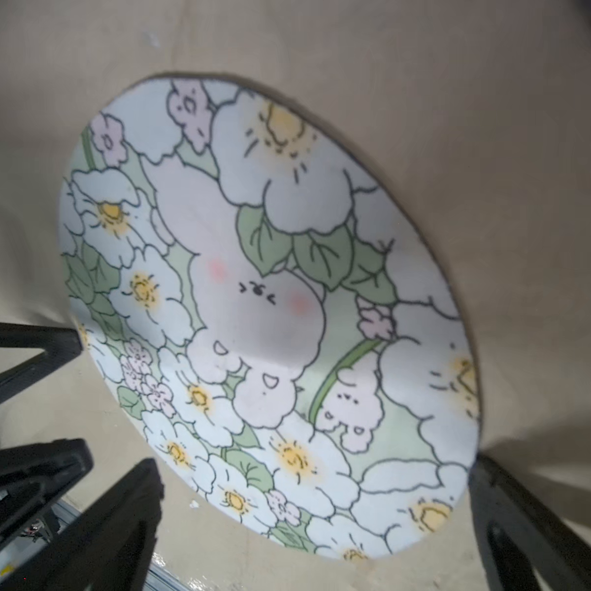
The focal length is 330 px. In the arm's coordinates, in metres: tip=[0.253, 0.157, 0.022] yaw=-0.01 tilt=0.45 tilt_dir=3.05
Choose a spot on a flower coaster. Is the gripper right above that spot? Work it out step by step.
Flower coaster: at (270, 317)
Where the gripper would land: (338, 443)
Gap right in the picture ~ -0.023 m
Gap up in the picture ~ 0.039 m
Picture right, in the arm's axes = (cos(yaw), sin(yaw)) = (cos(-0.01), sin(-0.01)) = (1.000, -0.010)
Picture up, in the arm's axes = (-sin(yaw), cos(yaw)) = (0.010, 1.000)
Move = gap right * picture right + gap up * picture up = -0.023 * (1.000, -0.010) + 0.039 * (0.010, 1.000) = (-0.023, 0.039) m
Goal = tip + move = (0.253, 0.157) + (-0.023, 0.039) = (0.230, 0.196) m
Distance to move = sqrt((-0.023)**2 + 0.039**2) = 0.045 m
Lined up (within 0.02 m)? 0.045 >= 0.02, so no
